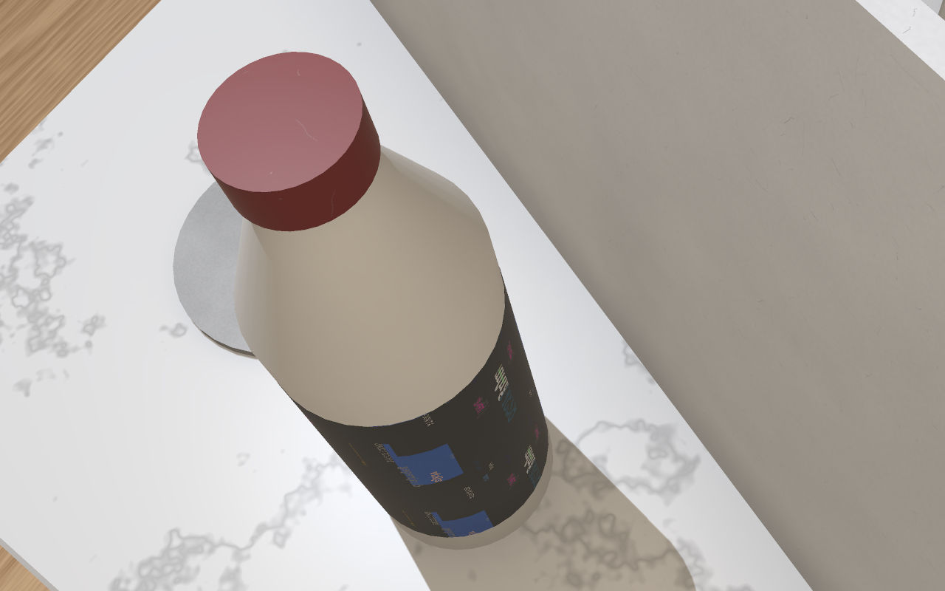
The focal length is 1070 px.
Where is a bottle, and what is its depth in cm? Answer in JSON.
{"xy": [377, 303], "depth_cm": 20.9}
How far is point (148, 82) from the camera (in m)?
0.45
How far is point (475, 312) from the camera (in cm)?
22.5
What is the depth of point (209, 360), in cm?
38.0
